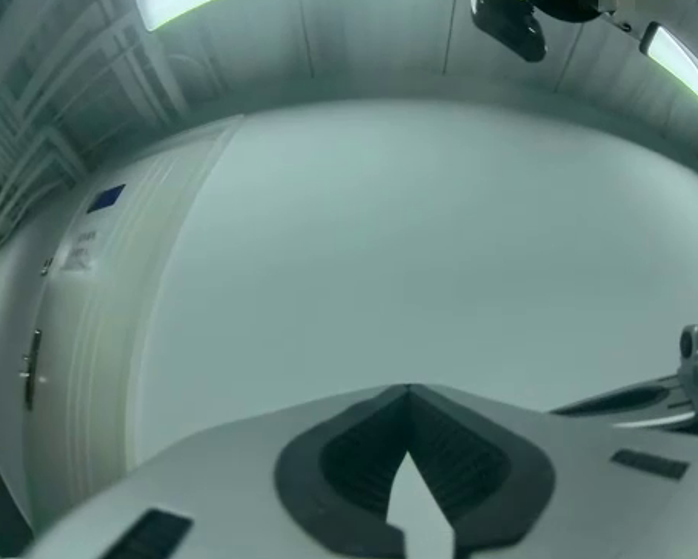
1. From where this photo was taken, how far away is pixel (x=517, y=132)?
approx. 58.6 centimetres
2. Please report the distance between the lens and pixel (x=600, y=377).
approx. 26.5 centimetres
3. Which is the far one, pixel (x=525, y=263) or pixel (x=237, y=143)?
pixel (x=237, y=143)
